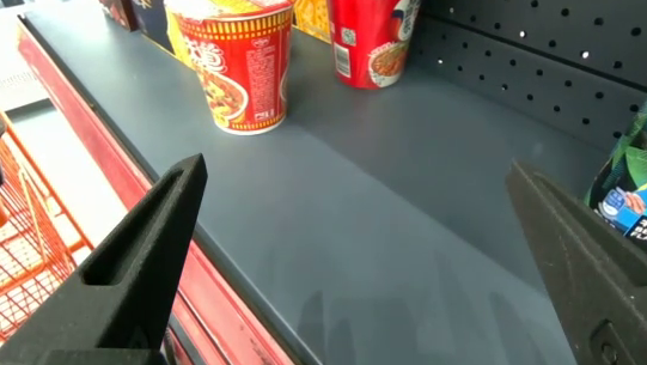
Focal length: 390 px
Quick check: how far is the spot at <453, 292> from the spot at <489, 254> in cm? about 4.1 centimeters
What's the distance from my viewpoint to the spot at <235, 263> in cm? about 25.3 centimeters
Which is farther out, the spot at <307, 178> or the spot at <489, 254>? the spot at <307, 178>
